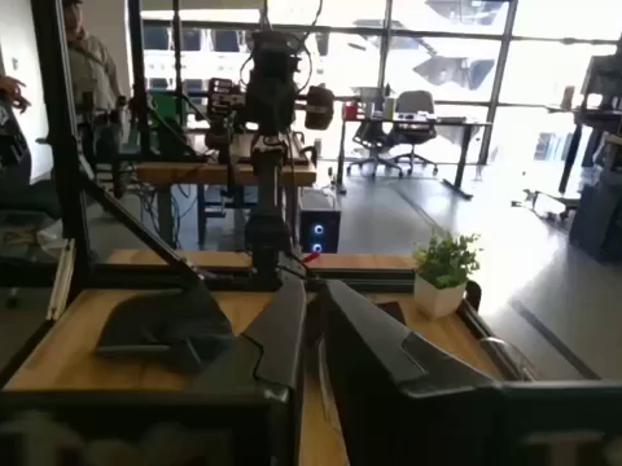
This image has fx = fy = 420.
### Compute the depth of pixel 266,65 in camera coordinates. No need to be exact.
0.6 m

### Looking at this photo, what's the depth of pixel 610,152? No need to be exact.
3.3 m

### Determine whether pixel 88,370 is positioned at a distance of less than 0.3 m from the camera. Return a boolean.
false

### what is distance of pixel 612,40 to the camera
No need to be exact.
4.3 m

